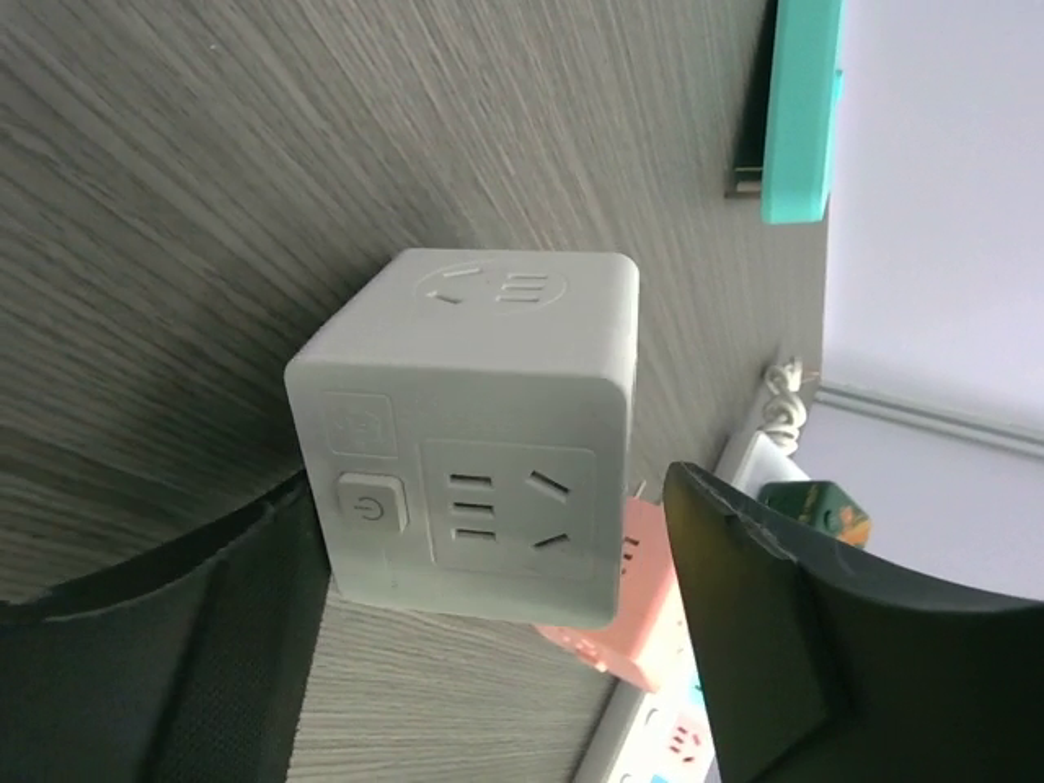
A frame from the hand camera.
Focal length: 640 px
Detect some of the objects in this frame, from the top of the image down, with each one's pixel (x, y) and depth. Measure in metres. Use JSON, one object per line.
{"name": "teal plastic box", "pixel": [806, 75], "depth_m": 0.313}
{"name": "white coiled cable", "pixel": [785, 413], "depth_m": 0.530}
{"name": "pink cube power socket", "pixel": [648, 637], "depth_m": 0.230}
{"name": "white power strip", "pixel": [630, 743], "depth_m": 0.388}

